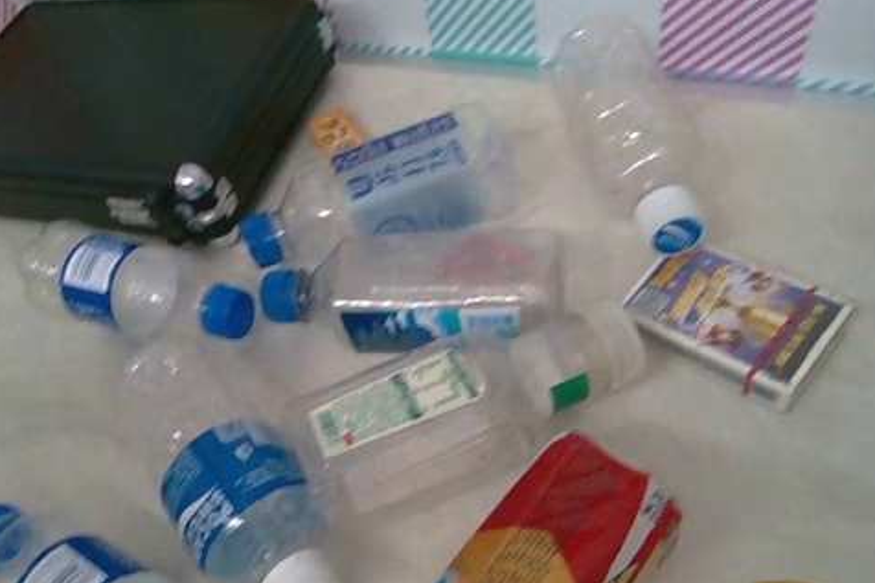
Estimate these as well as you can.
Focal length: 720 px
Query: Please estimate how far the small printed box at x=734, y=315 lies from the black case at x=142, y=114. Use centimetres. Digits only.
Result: 38.0
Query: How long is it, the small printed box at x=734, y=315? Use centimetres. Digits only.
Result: 8.6
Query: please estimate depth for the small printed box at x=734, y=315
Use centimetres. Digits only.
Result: 34.1
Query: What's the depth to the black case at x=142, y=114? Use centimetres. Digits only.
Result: 48.0
